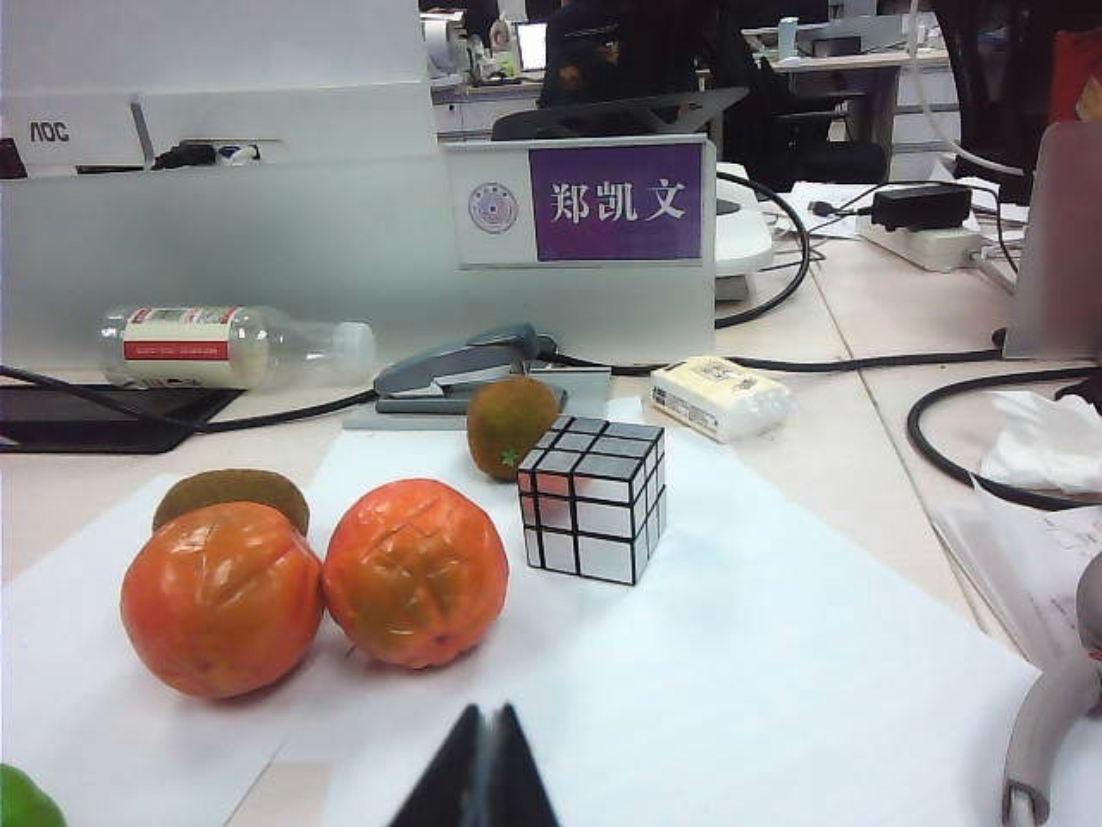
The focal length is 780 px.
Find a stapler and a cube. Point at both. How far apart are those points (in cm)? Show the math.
Stapler: at (438, 379), depth: about 54.6 cm
Cube: at (591, 481), depth: about 35.5 cm
Gap in the image plane: about 11.3 cm
Depth gap = 54.6 - 35.5 = 19.1 cm
Total distance = sqrt(gap in the image plane^2 + depth gap^2) = sqrt(11.3^2 + 19.1^2) = 22.2 cm
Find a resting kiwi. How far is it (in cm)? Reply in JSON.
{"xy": [231, 483], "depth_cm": 37.7}
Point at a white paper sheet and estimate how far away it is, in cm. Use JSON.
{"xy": [770, 681], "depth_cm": 31.1}
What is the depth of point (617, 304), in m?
0.591
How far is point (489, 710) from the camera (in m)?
0.309
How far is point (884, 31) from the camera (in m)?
3.656
